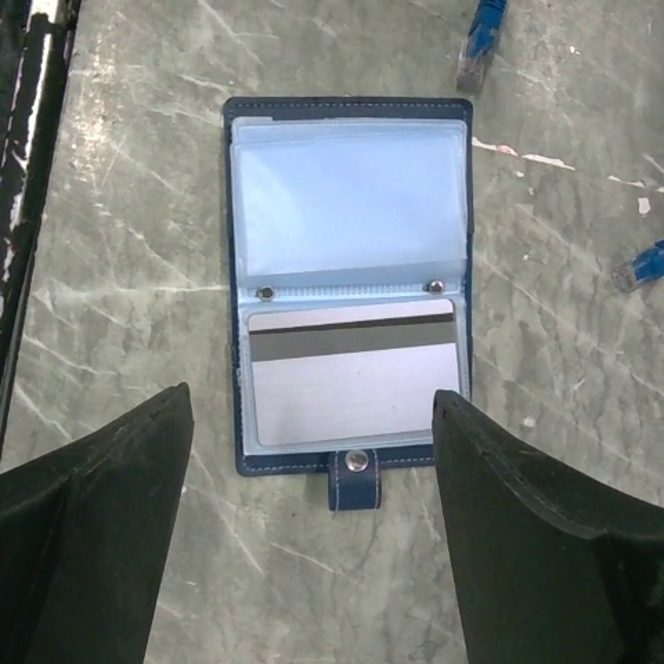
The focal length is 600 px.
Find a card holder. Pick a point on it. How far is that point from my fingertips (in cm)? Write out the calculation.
Where the fingertips would meet: at (308, 404), depth ≈ 14.9 cm
Card holder: at (352, 195), depth ≈ 24.1 cm
Forward = object depth - fingertip depth = 24.1 - 14.9 = 9.2 cm
Right of the fingertips ≈ 1.4 cm
Down from the fingertips ≈ -7.2 cm
Straight-line distance = √(forward² + right² + down²) = √(9.2² + 1.4² + (-7.2)²) = 11.8 cm
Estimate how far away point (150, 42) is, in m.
0.242
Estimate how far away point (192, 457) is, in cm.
25.8
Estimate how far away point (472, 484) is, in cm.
10.6
